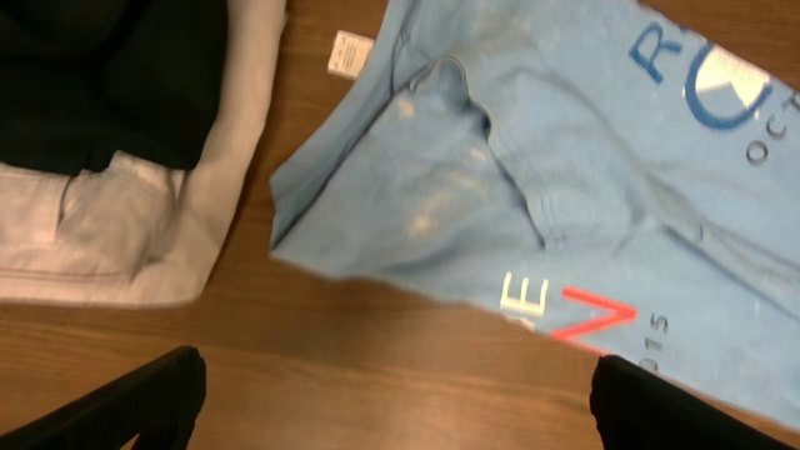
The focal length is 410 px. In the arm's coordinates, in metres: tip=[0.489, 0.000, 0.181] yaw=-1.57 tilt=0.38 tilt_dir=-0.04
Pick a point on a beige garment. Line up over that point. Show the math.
Beige garment: at (113, 235)
Where the gripper would land: (396, 252)
Gap right in the picture ~ -0.126 m
Gap up in the picture ~ 0.022 m
Picture right, in the arm's axes = (cos(yaw), sin(yaw)) = (cos(-1.57), sin(-1.57)) = (0.001, -1.000)
Picture up, in the arm's axes = (-sin(yaw), cos(yaw)) = (1.000, 0.001)
Move = gap right * picture right + gap up * picture up = -0.126 * (0.001, -1.000) + 0.022 * (1.000, 0.001) = (0.022, 0.126) m
Goal = tip + move = (0.489, 0.000) + (0.022, 0.126) = (0.511, 0.126) m
Distance to move = sqrt(0.022**2 + 0.126**2) = 0.128 m
Lined up before moving (within 0.02 m)? 0.128 >= 0.02, so no
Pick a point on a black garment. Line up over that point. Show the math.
Black garment: at (113, 63)
Where the gripper would land: (396, 252)
Gap right in the picture ~ -0.114 m
Gap up in the picture ~ 0.093 m
Picture right, in the arm's axes = (cos(yaw), sin(yaw)) = (cos(-1.57), sin(-1.57)) = (0.001, -1.000)
Picture up, in the arm's axes = (-sin(yaw), cos(yaw)) = (1.000, 0.001)
Move = gap right * picture right + gap up * picture up = -0.114 * (0.001, -1.000) + 0.093 * (1.000, 0.001) = (0.093, 0.114) m
Goal = tip + move = (0.489, 0.000) + (0.093, 0.114) = (0.582, 0.114) m
Distance to move = sqrt(0.093**2 + 0.114**2) = 0.147 m
Lined up before moving (within 0.02 m)? 0.147 >= 0.02, so no
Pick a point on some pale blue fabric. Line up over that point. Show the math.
Pale blue fabric: at (531, 151)
Where the gripper would land: (396, 252)
Gap right in the picture ~ 0.091 m
Gap up in the picture ~ 0.071 m
Picture right, in the arm's axes = (cos(yaw), sin(yaw)) = (cos(-1.57), sin(-1.57)) = (0.001, -1.000)
Picture up, in the arm's axes = (-sin(yaw), cos(yaw)) = (1.000, 0.001)
Move = gap right * picture right + gap up * picture up = 0.091 * (0.001, -1.000) + 0.071 * (1.000, 0.001) = (0.071, -0.091) m
Goal = tip + move = (0.489, 0.000) + (0.071, -0.091) = (0.560, -0.091) m
Distance to move = sqrt(0.071**2 + (-0.091)**2) = 0.115 m
Lined up before moving (within 0.02 m)? 0.115 >= 0.02, so no
